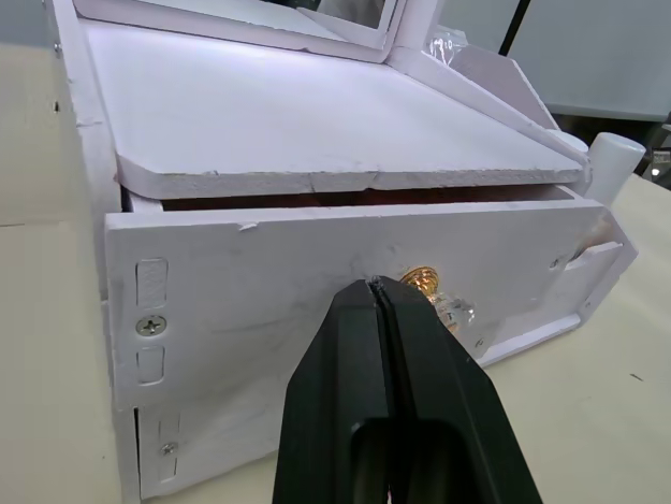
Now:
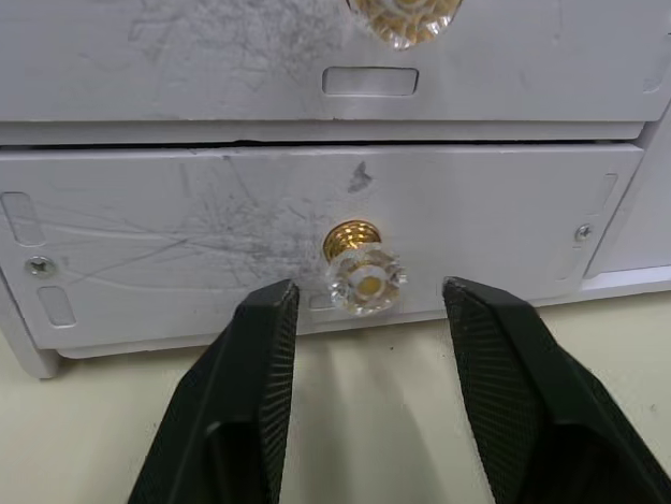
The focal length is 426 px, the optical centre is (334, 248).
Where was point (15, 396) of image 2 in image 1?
out of view
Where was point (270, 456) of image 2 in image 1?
on the gripper
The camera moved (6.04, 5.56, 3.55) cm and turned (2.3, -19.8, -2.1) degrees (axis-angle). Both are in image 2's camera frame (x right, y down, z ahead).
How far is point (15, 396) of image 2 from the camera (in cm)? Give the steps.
Same point in image 1: out of view, so can't triangulate
Estimated depth: about 11.0 cm
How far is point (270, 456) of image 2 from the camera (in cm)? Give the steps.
Same point in image 1: it moves with the camera, so can't triangulate
Estimated depth: about 6.2 cm
